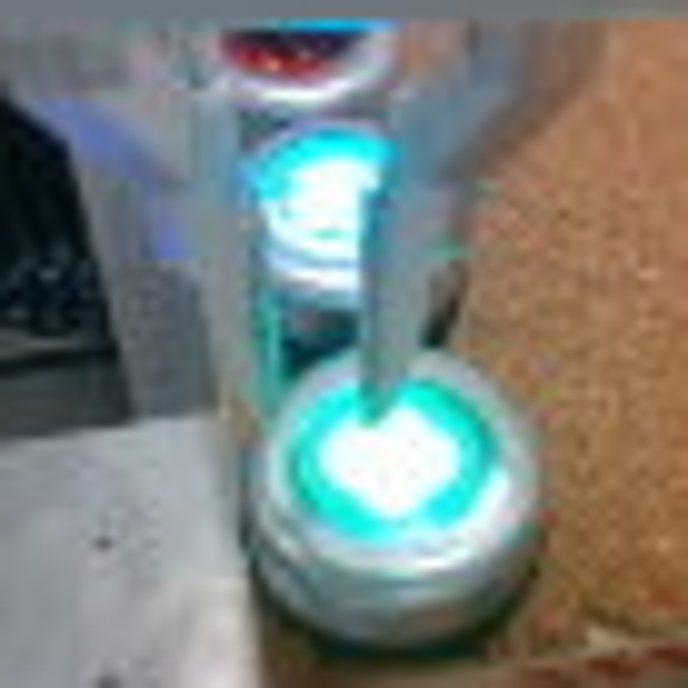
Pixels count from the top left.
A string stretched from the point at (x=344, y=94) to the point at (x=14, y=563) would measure 55 cm.
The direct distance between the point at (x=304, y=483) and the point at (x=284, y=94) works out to 13 cm.
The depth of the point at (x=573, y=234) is 32 cm.
